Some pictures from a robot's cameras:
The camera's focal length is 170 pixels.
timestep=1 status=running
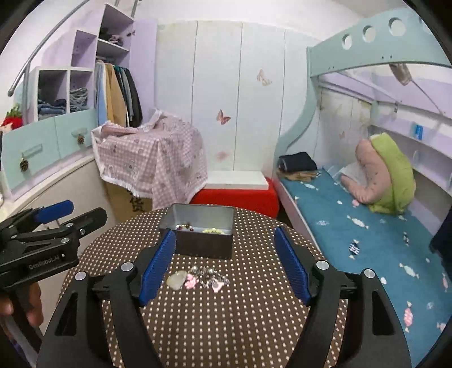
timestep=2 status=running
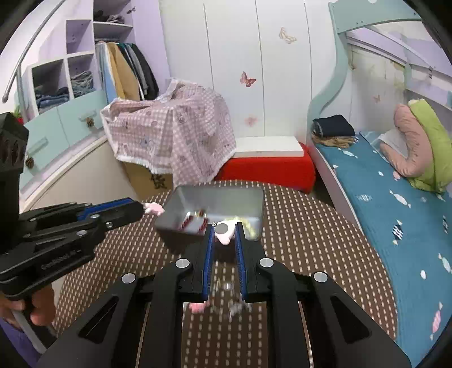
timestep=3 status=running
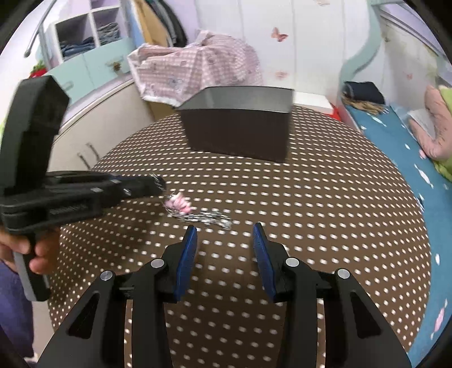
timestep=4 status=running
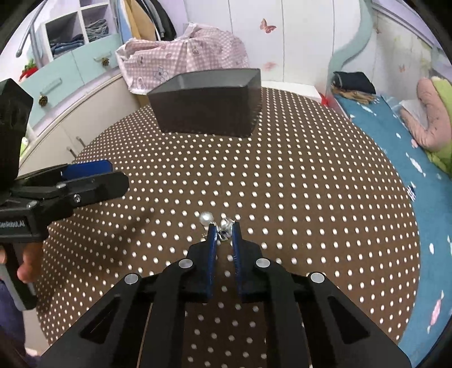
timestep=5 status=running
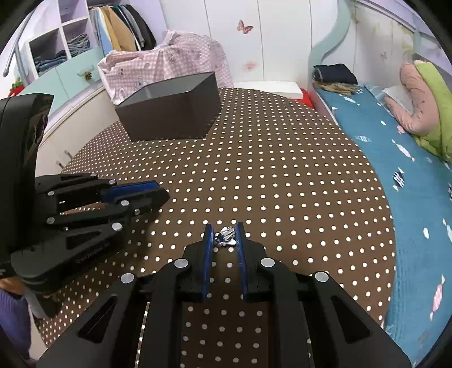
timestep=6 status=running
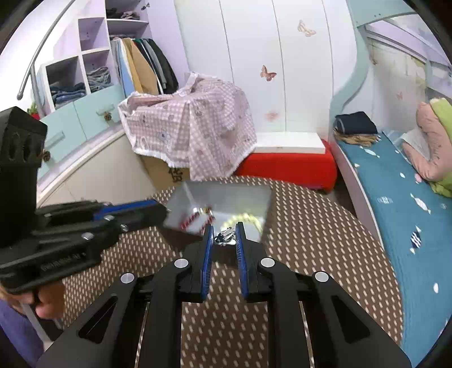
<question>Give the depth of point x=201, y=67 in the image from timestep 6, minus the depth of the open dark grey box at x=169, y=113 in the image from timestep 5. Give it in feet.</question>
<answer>3.2</answer>
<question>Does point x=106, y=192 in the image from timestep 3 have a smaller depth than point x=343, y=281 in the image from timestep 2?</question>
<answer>Yes.</answer>
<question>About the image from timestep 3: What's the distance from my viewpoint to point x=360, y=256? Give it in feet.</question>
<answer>0.4</answer>
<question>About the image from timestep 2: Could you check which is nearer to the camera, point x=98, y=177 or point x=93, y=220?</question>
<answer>point x=93, y=220</answer>
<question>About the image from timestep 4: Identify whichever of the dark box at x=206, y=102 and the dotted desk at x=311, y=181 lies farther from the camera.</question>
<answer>dark box</answer>
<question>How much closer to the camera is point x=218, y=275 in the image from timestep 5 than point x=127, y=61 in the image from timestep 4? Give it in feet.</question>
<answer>1.8</answer>
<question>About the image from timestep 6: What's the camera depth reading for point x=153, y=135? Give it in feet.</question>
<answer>2.7</answer>
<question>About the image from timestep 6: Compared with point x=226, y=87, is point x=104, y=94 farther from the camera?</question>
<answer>No.</answer>
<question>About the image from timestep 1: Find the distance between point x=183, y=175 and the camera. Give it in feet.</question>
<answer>3.8</answer>
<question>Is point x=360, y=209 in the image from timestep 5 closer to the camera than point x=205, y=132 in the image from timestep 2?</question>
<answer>Yes.</answer>
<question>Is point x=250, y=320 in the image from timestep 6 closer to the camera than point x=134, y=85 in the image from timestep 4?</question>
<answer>Yes.</answer>
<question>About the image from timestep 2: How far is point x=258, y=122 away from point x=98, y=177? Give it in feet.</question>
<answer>4.1</answer>
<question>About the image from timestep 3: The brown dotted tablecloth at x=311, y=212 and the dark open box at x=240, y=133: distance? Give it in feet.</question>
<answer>0.4</answer>
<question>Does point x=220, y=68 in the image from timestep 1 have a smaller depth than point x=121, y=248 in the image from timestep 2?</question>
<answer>No.</answer>
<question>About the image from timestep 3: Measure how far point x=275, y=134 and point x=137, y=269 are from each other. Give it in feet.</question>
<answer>0.7</answer>
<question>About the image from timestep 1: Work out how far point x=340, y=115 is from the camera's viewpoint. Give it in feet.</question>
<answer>4.5</answer>
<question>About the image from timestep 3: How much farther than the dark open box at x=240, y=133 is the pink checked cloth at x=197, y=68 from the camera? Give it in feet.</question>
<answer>1.4</answer>
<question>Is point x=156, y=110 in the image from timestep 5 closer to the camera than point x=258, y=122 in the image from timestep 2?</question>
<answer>Yes.</answer>
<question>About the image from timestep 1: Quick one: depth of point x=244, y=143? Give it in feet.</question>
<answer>5.2</answer>
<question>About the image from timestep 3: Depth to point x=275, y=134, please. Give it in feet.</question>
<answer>0.6</answer>
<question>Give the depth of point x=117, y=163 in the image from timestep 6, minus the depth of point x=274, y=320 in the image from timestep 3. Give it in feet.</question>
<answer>2.4</answer>
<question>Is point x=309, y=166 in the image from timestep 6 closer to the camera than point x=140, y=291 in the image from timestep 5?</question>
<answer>No.</answer>
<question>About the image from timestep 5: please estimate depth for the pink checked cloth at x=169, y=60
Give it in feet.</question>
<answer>2.1</answer>
